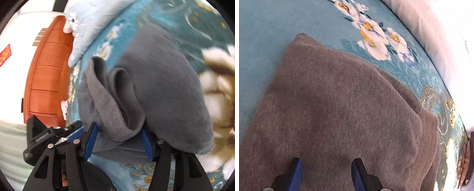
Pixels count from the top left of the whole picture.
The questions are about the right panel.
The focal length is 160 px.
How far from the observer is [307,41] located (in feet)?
0.607

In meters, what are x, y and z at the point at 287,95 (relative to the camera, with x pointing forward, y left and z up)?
(0.139, 0.065, 0.001)

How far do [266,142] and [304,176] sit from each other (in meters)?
0.045

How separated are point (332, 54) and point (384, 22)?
0.231 meters

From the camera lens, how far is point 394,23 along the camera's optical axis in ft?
1.214

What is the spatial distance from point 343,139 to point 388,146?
0.056 m

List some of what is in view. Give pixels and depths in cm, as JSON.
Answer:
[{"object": "folded grey garment", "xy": [335, 107], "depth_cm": 14.3}]

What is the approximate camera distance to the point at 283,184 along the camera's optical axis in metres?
0.072

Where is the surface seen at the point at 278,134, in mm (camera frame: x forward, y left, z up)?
(120, 67, -33)

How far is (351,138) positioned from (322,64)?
8.1 centimetres

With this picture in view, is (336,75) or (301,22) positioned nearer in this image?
(336,75)

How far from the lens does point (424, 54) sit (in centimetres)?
40.8

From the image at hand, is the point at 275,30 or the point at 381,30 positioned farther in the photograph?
the point at 381,30

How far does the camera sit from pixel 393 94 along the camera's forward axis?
18.3 centimetres

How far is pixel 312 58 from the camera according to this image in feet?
0.528

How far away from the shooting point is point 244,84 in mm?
144

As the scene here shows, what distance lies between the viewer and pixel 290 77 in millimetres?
146

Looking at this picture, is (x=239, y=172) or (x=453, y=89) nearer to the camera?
(x=239, y=172)
